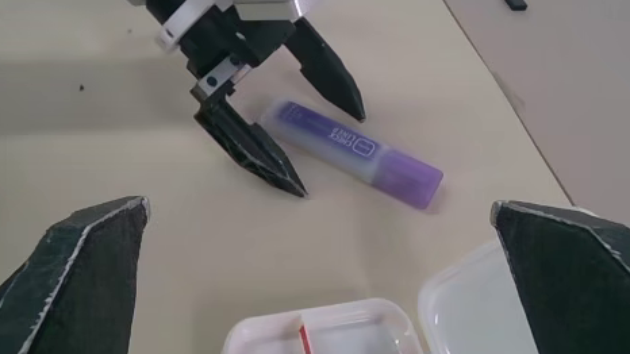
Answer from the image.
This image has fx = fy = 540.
Set the gripper width for the purple highlighter: how wide is it? (Unit: mm) Answer: 23 millimeters
The purple highlighter, length end to end? (Unit: mm) Answer: 109 millimeters
In this picture, how far from the camera is the purple highlighter? (Unit: mm) Answer: 306 millimeters
